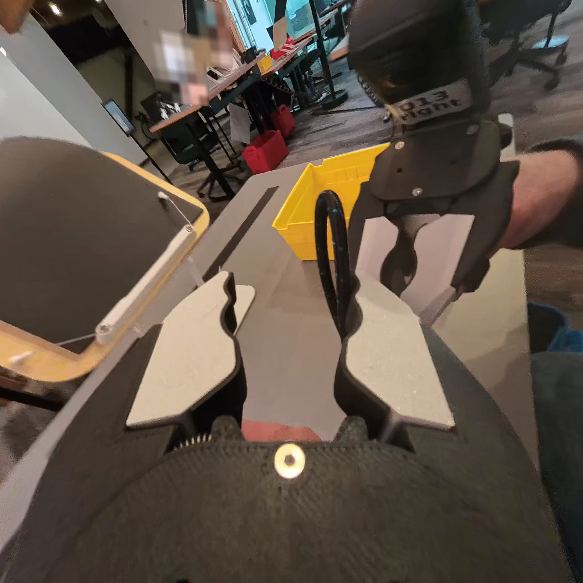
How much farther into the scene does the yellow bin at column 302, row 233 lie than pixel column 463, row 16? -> 13.5 inches
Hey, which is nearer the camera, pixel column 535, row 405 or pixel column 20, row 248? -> pixel column 535, row 405
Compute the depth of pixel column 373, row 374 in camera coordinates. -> 2.8 inches
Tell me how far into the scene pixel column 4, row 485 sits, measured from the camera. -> 18.1 inches
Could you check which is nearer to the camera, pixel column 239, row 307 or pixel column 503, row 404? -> pixel column 503, row 404
